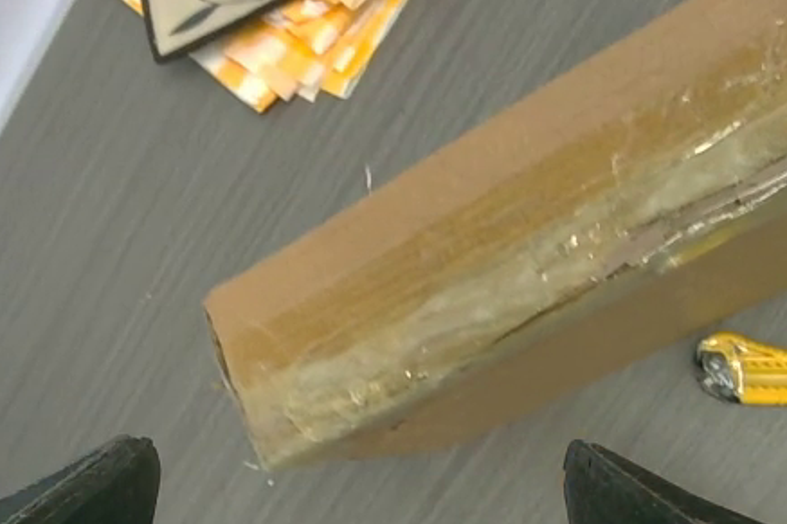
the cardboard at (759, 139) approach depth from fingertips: 6.9 centimetres
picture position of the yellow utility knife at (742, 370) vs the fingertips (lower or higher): Higher
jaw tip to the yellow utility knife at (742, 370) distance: 24.4 centimetres
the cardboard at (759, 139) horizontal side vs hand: Right
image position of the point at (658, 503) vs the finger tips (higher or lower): Lower
